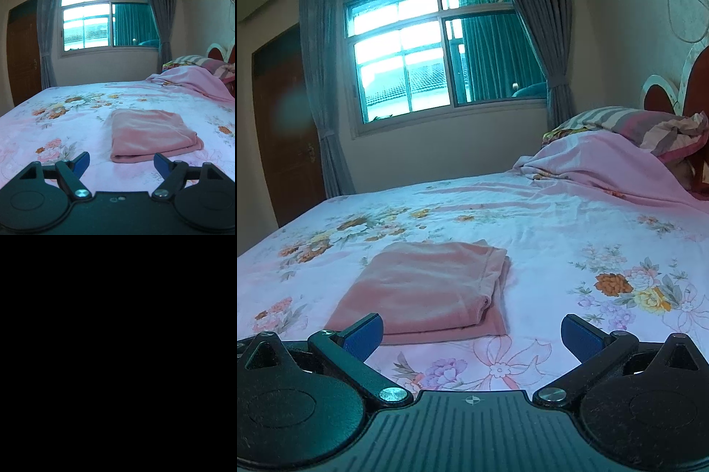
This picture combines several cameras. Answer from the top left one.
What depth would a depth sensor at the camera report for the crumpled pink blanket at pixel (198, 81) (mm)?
788
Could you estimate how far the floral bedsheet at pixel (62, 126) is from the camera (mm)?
485
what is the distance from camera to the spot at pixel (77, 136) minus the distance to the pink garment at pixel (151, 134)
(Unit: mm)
67
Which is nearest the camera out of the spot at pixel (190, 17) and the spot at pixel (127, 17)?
spot at pixel (190, 17)
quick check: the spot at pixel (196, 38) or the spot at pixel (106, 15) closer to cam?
spot at pixel (196, 38)
